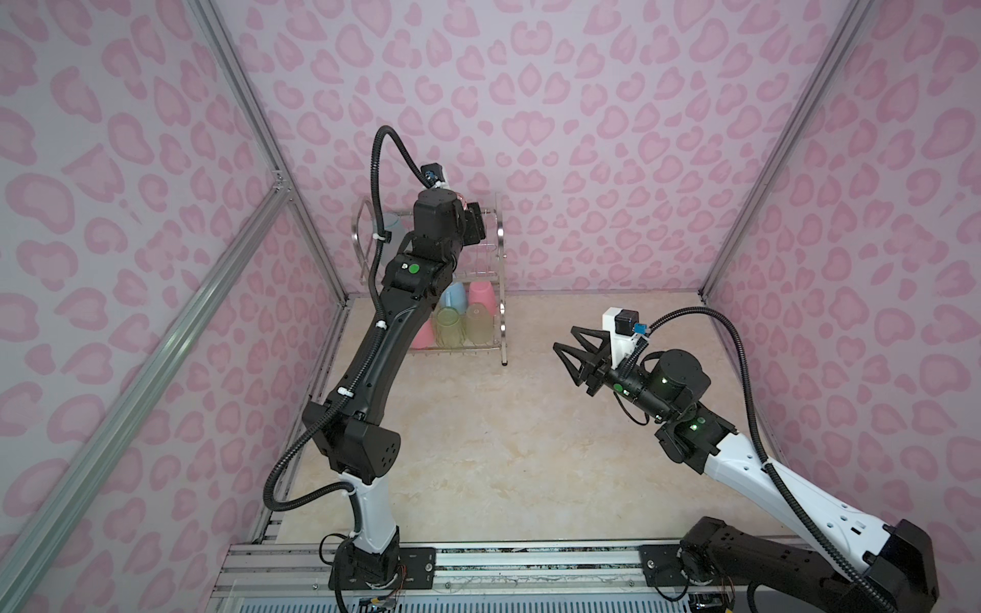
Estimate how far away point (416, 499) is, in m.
0.834
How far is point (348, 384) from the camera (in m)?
0.483
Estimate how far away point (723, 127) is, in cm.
88.4
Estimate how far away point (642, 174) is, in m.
0.974
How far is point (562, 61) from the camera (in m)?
0.793
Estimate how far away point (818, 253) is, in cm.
84.1
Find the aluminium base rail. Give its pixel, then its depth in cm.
(495, 572), 75.1 cm
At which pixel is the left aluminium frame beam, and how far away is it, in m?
(280, 192), 0.907 m
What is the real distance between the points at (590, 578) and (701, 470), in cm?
36.2
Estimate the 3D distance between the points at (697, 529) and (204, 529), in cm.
91.2
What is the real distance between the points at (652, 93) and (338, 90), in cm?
67.8
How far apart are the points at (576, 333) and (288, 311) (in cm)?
75.7
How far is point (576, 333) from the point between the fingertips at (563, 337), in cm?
2.8
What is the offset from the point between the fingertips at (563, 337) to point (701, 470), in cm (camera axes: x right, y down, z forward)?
17.5, 18.5, -13.1
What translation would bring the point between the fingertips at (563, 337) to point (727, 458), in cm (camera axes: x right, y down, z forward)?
19.1, 15.6, -16.6
